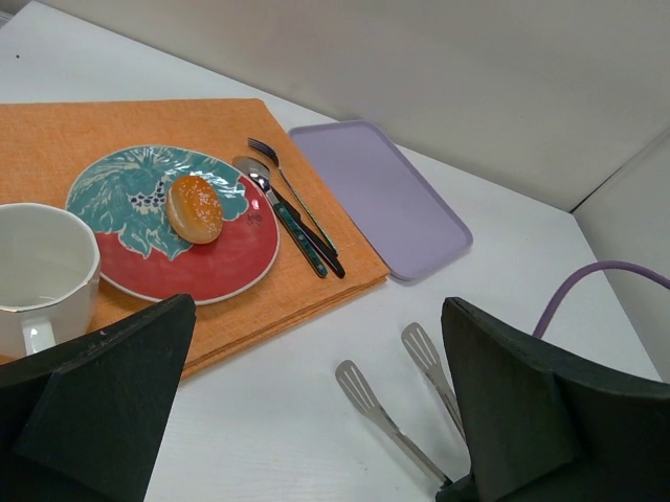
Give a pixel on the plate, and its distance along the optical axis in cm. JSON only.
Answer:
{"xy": [230, 261], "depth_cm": 43.4}

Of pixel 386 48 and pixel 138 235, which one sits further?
pixel 386 48

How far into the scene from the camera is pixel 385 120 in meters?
0.758

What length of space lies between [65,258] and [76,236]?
0.094 ft

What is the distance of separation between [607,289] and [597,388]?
0.902m

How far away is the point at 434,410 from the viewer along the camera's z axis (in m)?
0.461

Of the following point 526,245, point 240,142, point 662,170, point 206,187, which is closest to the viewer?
point 206,187

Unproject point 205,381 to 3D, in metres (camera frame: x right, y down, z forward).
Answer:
(-0.114, 0.113, 0.374)

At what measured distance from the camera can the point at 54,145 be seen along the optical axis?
434 mm

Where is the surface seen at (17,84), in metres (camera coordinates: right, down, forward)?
(-0.370, -0.206, 0.478)

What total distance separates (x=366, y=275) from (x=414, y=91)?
386mm

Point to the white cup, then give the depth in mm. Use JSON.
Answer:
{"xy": [42, 272], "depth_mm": 312}

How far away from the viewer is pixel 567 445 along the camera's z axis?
0.223 feet

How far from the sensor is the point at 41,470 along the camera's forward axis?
0.074 meters

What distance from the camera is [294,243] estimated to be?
0.507m

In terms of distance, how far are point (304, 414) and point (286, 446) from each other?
1.35 inches

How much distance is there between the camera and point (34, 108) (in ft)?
1.481

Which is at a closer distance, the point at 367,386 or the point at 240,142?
the point at 367,386

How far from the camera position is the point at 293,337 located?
1.445ft
